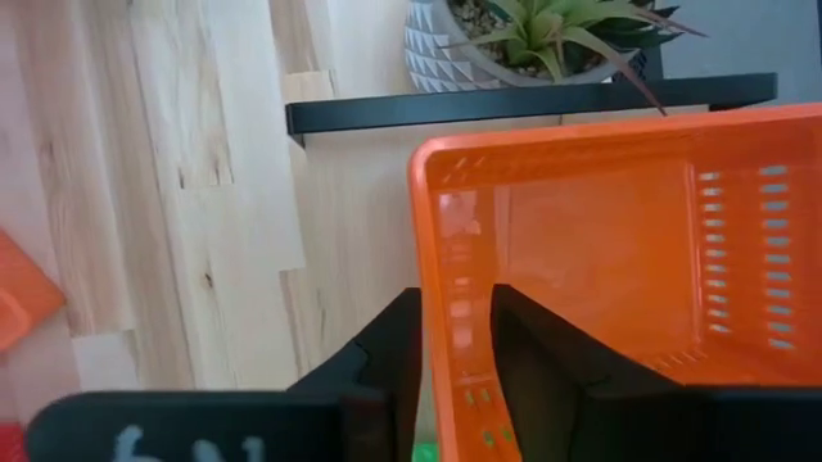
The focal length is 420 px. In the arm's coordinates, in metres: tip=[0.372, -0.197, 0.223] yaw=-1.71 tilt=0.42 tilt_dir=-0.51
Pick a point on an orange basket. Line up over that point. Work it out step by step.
Orange basket: at (640, 220)
Where the gripper would land: (379, 263)
Offset right in the picture ≈ 0.109 m
Offset up in the picture ≈ 0.028 m
Picture right, in the arm's axes = (cos(yaw), sin(yaw)) = (cos(-1.71), sin(-1.71)) = (-0.139, -0.990)
Picture up, in the arm's axes = (-sin(yaw), cos(yaw)) = (0.990, -0.139)
Move = offset right * picture right + offset up * picture up = 0.109 * (-0.139, -0.990) + 0.028 * (0.990, -0.139) = (0.013, -0.112) m
Goal = tip + move = (0.372, -0.197) + (0.013, -0.112) = (0.385, -0.309) m
Length of the move = sqrt(0.013^2 + (-0.112)^2) = 0.113 m
Lined up before the move (within 0.02 m)? 0.113 >= 0.02, so no
